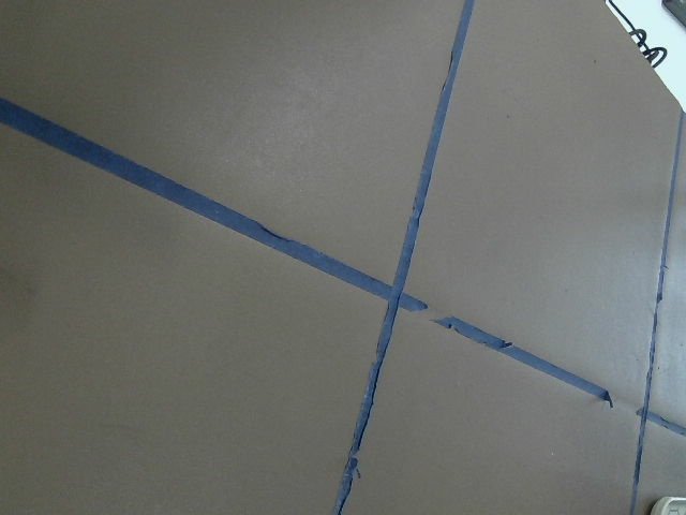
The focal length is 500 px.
The spot at pixel x=573, y=408 or the spot at pixel x=431, y=420: which one is nearer the camera?

the spot at pixel x=431, y=420

Verify: the spot at pixel x=220, y=299 has smaller depth from the camera than the spot at pixel x=403, y=296. (yes/no)

yes

What is the distance between the camera and the spot at pixel x=553, y=164 (cm)? A rough figure will do.

approximately 47 centimetres

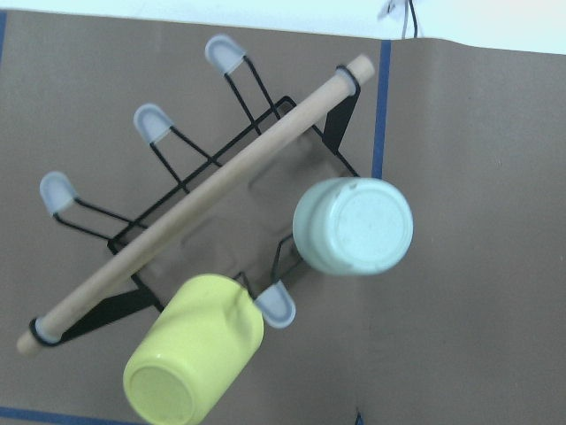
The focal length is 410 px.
Verify: the spot at pixel x=199, y=247 has smaller depth from the camera than the spot at pixel x=312, y=195. (yes/no)

no

What is the distance between the camera and the spot at pixel x=537, y=174 (cm)? A rough figure will do.

approximately 41 centimetres

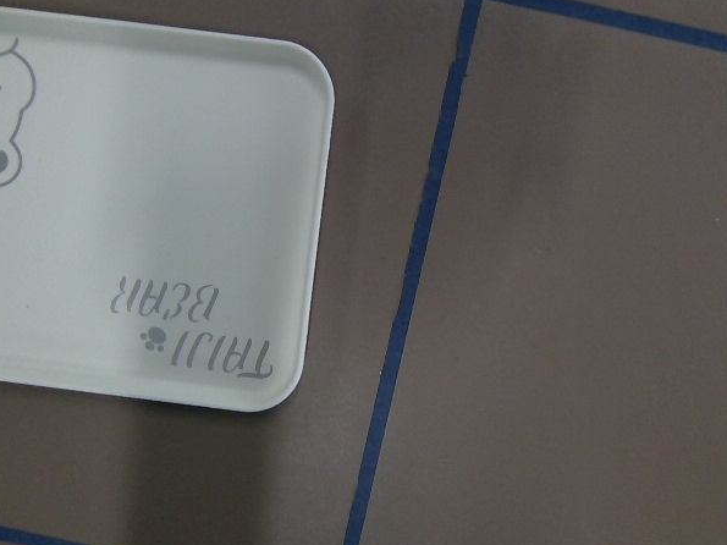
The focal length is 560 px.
What is the distance between the camera and the spot at pixel x=664, y=430 (cm)? A rough figure will do.

approximately 36 centimetres

